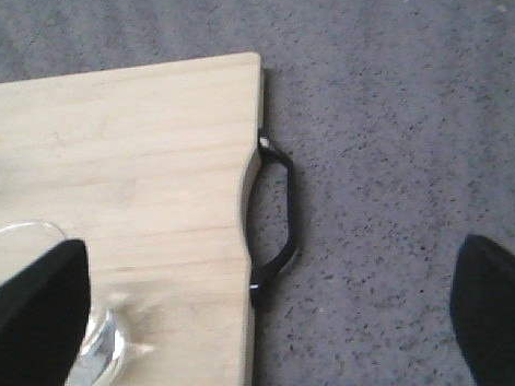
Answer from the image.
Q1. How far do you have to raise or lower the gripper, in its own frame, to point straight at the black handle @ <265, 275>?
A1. 77 millimetres down

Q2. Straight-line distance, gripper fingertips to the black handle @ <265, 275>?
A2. 131 millimetres

